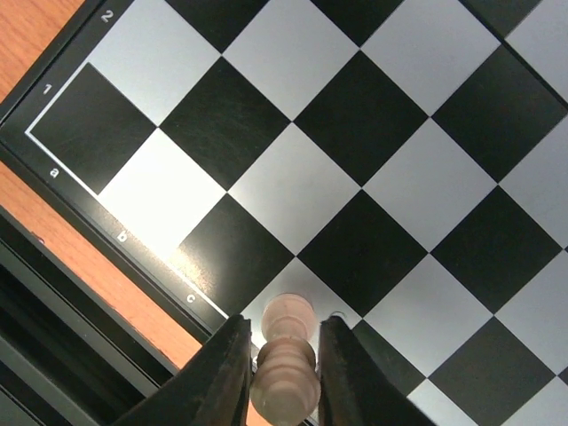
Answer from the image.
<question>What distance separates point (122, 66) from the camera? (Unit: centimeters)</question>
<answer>~11 cm</answer>
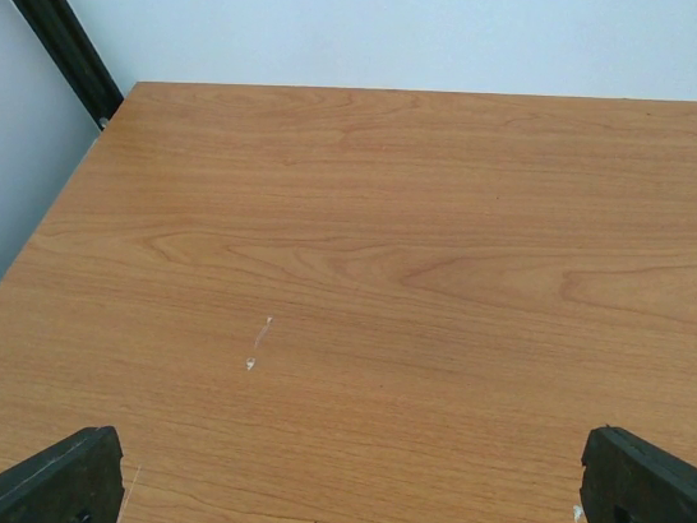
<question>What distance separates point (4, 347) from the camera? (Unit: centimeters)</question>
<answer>~35 cm</answer>
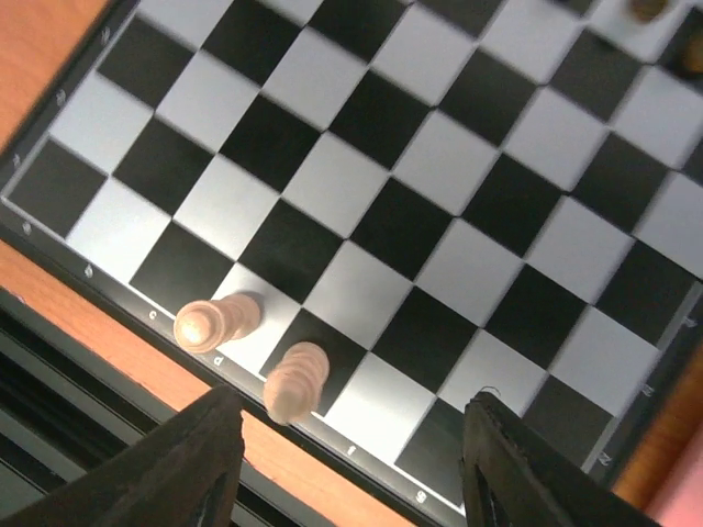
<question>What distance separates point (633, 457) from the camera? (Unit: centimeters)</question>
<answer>~17 cm</answer>
